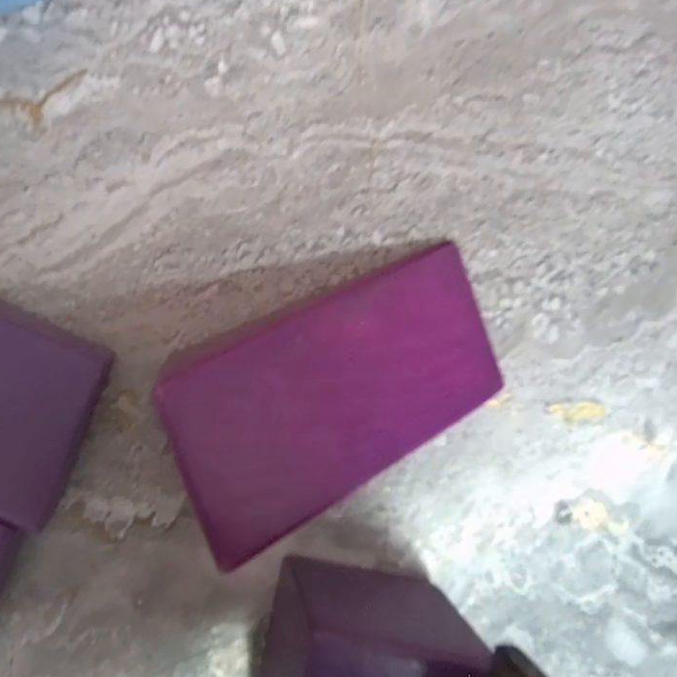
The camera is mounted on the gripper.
Before the grasp: does the purple brick at <311, 398> fit within a 63 mm grip aperture? (Y/N) Answer: Y.
